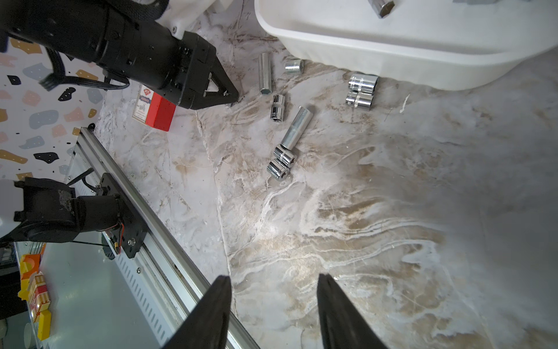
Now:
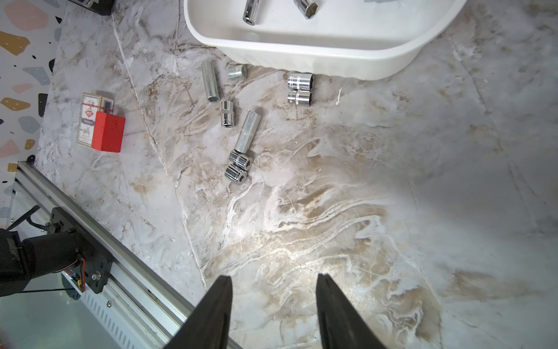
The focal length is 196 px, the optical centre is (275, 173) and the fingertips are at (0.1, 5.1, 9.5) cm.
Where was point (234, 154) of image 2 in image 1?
[279, 149]
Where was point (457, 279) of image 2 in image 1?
[529, 337]
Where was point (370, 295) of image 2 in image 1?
[411, 327]
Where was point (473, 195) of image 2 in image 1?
out of view
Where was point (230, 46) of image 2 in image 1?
[294, 38]
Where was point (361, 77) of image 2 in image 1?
[437, 85]
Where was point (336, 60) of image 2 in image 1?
[411, 62]
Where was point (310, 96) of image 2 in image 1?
[371, 99]
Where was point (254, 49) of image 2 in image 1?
[319, 41]
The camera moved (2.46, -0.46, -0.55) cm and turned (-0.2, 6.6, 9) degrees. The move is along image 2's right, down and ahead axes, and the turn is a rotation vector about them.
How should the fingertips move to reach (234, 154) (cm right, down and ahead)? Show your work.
Match in image 1: (279, 149)
Lens distortion: small
With the camera's turn undone = (279, 149) rotated by (0.2, -6.6, -9) degrees = (253, 150)
Parallax in x = 253 − 234 = 19 px
Pixels from centre = 253 − 275 = -22 px
Depth = (focal length × move right − pixels from centre × move ahead) / parallax = (196 × 2.46 − (-22) × (-0.55)) / 19 = (482.16 − 12.1) / 19 = 470.06 / 19 = 24.7 cm
Right of the camera ≈ -5.2 cm
Down from the camera ≈ -2.2 cm
Offset = (right, down, depth) − fingertips = (-5.2, -2.2, 24.7) − (0.1, 5.1, 9.5) = (-5.3, -7.3, 15.2) cm
If I closed now, would that point be between the fingertips? no
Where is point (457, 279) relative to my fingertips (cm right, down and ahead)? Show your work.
Match in image 1: (529, 337)
Lens distortion: small
With the camera's turn undone = (529, 337) rotated by (0.2, -6.6, -9) degrees = (494, 280)
Parallax in x = 494 − 457 = 37 px
Pixels from centre = 494 − 275 = 219 px
Depth = (focal length × move right − pixels from centre × move ahead) / parallax = (196 × 2.46 − 219 × (-0.55)) / 37 = (482.16 − (-120.45)) / 37 = 602.61 / 37 = 16.3 cm
Right of the camera ≈ 15.3 cm
Down from the camera ≈ 8.3 cm
Offset = (right, down, depth) − fingertips = (15.3, 8.3, 16.3) − (0.1, 5.1, 9.5) = (15.2, 3.2, 6.8) cm
If I closed now, would that point be between the fingertips? no
